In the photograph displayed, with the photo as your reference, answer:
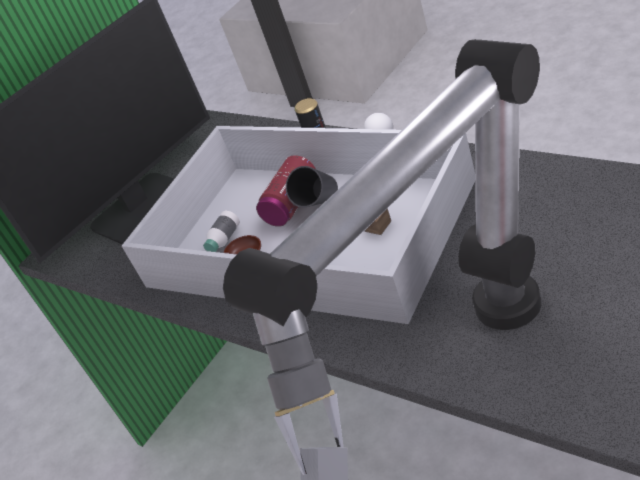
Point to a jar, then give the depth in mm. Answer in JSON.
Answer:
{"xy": [276, 194], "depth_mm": 1794}

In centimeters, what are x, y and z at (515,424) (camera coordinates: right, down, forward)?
(29.5, 27.9, 131.3)

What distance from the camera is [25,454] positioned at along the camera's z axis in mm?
2579

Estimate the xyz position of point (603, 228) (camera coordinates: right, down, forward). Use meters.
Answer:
(0.510, -0.021, 1.562)

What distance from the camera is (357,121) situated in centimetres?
338.5

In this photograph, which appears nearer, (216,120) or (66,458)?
(216,120)

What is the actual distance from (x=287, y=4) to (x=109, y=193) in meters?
1.784

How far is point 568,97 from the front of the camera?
3.101 meters

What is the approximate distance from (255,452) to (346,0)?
183.9cm

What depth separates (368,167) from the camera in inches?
47.11

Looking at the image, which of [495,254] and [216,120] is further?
[216,120]

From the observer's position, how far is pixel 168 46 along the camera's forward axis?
197.6 centimetres

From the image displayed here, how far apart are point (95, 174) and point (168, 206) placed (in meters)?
0.202

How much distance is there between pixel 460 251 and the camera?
1.407 m

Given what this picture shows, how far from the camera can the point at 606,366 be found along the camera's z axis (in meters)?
1.342

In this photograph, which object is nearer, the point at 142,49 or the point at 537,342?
the point at 537,342

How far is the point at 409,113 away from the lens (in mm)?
3321

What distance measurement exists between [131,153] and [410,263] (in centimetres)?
78.4

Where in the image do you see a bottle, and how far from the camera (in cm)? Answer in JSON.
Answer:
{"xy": [221, 231], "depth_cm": 181.9}
